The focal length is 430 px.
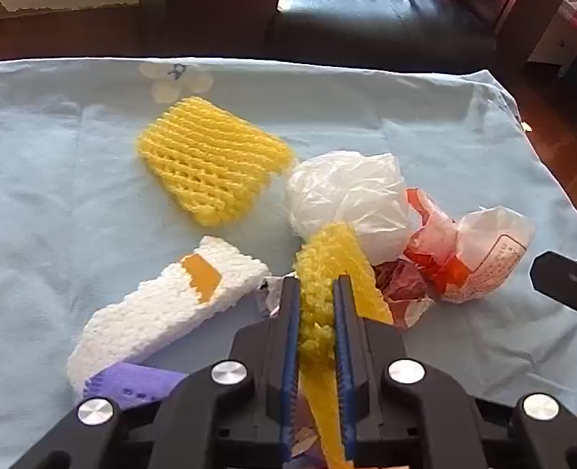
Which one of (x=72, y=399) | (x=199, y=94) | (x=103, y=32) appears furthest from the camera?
(x=103, y=32)

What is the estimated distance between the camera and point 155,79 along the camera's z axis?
0.260m

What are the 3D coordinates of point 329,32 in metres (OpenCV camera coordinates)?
(0.069, -0.351, 0.695)

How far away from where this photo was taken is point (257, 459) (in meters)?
0.070

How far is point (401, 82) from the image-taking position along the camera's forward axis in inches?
12.65

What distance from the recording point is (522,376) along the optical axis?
20.8cm

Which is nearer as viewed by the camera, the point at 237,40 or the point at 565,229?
the point at 565,229

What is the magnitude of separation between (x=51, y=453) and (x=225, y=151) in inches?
7.36

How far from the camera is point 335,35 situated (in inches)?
27.65

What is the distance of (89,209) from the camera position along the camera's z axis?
0.688 feet

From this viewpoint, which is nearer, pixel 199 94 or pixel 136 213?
pixel 136 213

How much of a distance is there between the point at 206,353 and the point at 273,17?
62.8cm

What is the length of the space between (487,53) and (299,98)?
2.590 feet

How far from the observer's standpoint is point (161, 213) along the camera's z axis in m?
0.219

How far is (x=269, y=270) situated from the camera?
20.0 centimetres

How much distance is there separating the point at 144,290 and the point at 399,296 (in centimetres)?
11.4

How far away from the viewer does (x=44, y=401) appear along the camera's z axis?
0.496 feet

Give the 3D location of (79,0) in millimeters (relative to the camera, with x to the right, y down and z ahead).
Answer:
(-684, -719, 1120)

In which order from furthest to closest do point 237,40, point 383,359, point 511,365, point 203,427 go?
1. point 237,40
2. point 511,365
3. point 383,359
4. point 203,427

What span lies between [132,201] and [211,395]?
0.166 m

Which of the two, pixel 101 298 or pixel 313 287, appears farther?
pixel 101 298

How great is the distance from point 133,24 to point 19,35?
367 mm

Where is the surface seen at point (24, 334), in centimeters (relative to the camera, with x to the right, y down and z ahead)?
(-11.8, 4.8, 16.5)
